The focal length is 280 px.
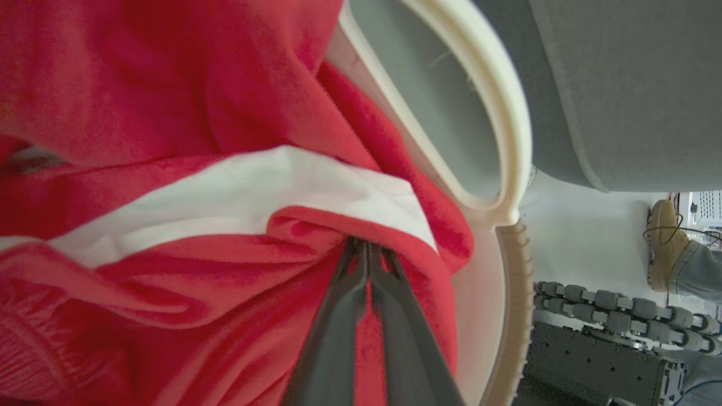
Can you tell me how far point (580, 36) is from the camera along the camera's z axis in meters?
0.19

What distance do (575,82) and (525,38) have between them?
52 mm

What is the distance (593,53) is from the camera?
0.19 metres

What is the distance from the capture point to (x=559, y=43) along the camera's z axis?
0.20 m

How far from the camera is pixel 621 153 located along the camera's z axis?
227 millimetres

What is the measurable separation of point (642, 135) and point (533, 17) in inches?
5.04

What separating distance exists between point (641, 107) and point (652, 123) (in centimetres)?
1.7

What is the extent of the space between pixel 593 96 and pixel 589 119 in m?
0.02

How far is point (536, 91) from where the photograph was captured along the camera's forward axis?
235 millimetres

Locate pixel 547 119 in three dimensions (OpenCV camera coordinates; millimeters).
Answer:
(169, -88, 246)

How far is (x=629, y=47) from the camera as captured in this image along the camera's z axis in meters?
0.18

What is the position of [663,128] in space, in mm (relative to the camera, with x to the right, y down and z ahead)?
(231, -66, 197)

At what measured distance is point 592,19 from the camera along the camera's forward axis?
0.18 metres

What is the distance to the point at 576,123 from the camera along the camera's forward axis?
0.23 metres

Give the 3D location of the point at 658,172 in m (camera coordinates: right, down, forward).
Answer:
(0.258, -0.038, 0.226)

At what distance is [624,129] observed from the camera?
0.697 feet
